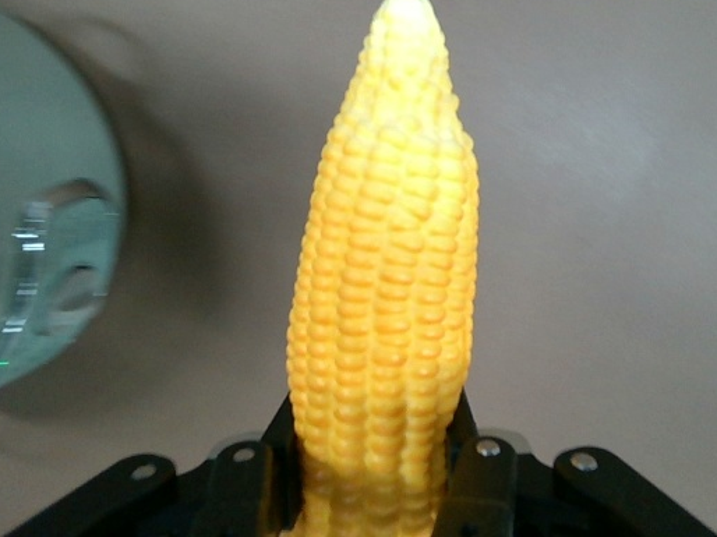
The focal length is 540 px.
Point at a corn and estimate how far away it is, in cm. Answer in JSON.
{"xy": [381, 313], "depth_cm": 11.4}
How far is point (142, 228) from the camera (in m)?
0.37
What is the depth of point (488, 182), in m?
0.36
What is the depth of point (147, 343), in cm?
38.2
